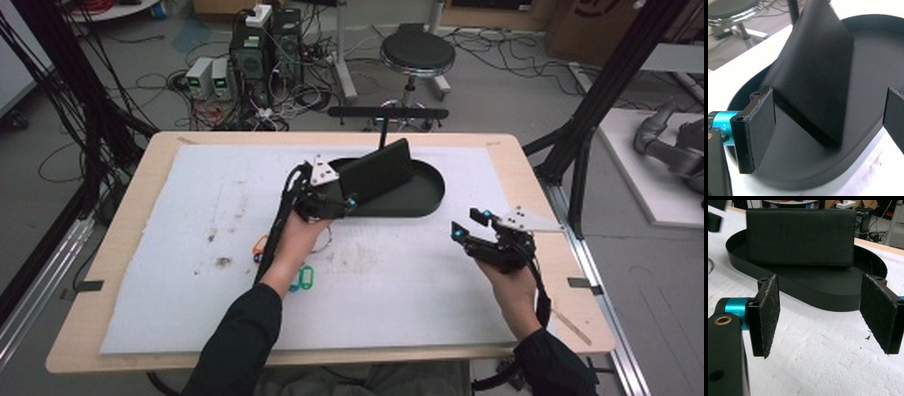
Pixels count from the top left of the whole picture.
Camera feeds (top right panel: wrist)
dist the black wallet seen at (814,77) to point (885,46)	16.3 cm
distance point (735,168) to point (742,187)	2.2 cm
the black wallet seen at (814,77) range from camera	18.0 cm
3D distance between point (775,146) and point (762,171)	2.8 cm
